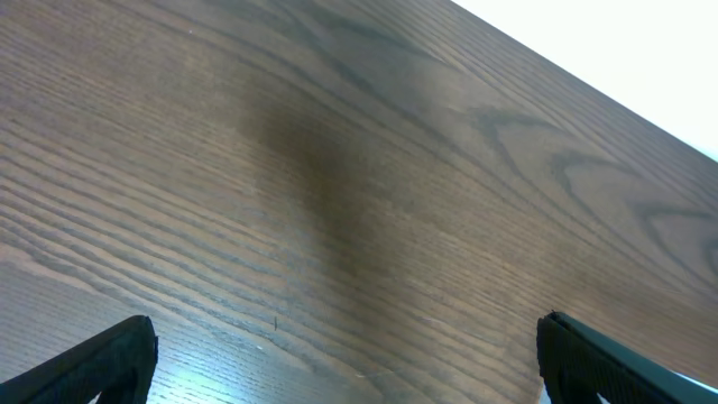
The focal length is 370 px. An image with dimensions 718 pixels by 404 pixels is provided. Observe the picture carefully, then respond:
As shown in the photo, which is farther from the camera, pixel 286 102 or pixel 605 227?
pixel 605 227

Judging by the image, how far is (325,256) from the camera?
0.286m

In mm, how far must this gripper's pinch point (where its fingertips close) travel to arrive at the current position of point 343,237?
197

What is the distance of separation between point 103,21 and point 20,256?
17.5cm

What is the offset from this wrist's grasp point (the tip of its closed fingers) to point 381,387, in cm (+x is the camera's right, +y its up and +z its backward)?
(1.7, -11.1, -18.9)

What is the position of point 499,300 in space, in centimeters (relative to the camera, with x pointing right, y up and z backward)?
(12.2, -8.6, -32.1)

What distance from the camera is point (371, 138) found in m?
0.310

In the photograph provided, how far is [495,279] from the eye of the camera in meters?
0.323

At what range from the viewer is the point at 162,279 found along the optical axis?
254mm

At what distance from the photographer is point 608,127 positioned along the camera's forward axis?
382mm

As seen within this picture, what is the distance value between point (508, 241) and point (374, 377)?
16.7 centimetres

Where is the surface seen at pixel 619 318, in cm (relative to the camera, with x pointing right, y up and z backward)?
(25.2, -11.3, -35.2)

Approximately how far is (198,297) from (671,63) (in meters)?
0.443

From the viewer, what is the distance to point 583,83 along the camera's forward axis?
382mm

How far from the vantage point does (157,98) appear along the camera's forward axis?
270 millimetres

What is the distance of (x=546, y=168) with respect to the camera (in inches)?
13.92

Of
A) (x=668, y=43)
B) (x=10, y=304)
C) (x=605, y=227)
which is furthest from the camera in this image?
(x=605, y=227)

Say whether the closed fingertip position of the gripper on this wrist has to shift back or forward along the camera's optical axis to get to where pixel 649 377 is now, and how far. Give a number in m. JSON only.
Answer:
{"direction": "back", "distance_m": 0.034}

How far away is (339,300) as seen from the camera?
28.4 centimetres

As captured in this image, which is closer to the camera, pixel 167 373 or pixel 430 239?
pixel 167 373

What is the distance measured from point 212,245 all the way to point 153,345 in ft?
0.629

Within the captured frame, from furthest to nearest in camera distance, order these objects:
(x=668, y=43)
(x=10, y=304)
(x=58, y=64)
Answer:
(x=668, y=43) > (x=58, y=64) > (x=10, y=304)

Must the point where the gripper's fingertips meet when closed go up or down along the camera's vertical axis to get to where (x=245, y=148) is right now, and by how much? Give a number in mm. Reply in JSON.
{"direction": "up", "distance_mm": 76}

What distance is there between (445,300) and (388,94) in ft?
0.602

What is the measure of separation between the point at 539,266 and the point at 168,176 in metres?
0.323

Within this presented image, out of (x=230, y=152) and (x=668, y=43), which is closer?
(x=230, y=152)

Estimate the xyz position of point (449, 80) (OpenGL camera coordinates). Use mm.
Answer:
(81, 114, -338)
